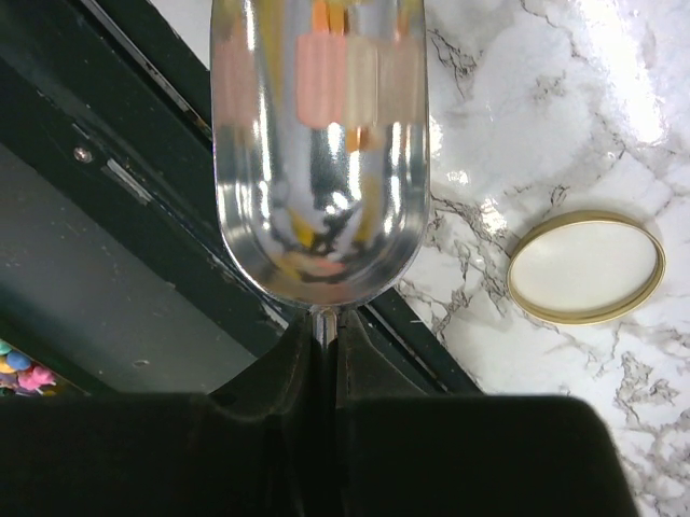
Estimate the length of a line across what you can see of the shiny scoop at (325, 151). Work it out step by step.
Real span ≈ 5.8 cm
Endpoints: (215, 154), (427, 150)
Apparent span = sqrt((427 - 215)^2 + (154 - 150)^2) = 212 px
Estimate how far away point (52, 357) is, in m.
0.461
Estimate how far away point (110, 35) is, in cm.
23.1
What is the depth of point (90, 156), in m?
0.282
